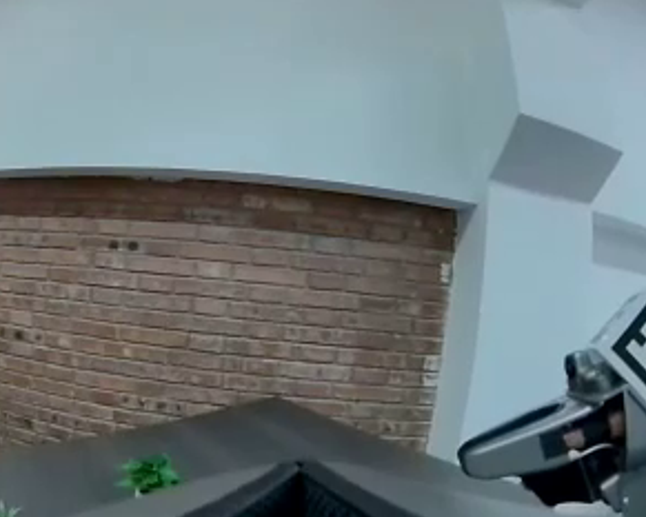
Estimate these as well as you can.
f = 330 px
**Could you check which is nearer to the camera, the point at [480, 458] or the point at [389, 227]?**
The point at [480, 458]

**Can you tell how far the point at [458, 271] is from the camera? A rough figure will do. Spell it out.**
One hundred seven centimetres

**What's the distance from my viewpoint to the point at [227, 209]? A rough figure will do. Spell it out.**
One hundred five centimetres

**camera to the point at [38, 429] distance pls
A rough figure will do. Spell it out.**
Ninety centimetres

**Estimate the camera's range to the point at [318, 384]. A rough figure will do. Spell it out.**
One hundred three centimetres

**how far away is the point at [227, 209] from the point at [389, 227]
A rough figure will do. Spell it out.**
Fifty-three centimetres

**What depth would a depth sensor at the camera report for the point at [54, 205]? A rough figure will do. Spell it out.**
Ninety-eight centimetres

